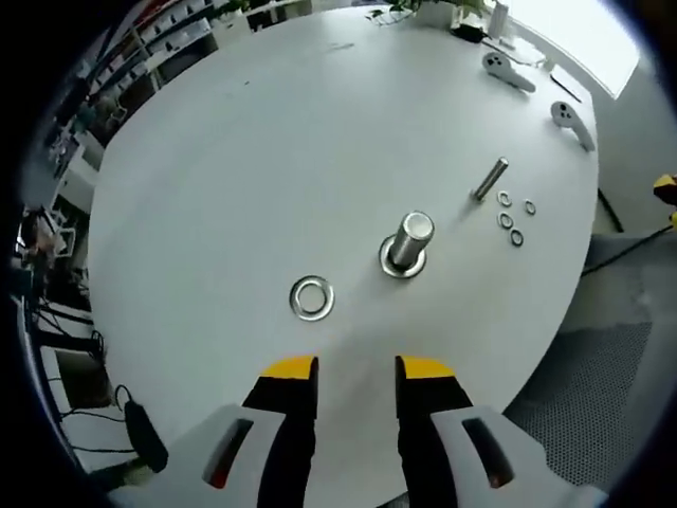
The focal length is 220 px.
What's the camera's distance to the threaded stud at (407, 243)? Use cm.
About 13.0 cm.

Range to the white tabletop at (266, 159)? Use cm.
About 22.2 cm.

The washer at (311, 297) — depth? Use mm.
About 176 mm.

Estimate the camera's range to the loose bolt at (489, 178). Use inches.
About 6.4 in.

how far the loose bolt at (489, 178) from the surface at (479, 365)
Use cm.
About 16.3 cm.

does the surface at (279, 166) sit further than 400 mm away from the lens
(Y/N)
N.

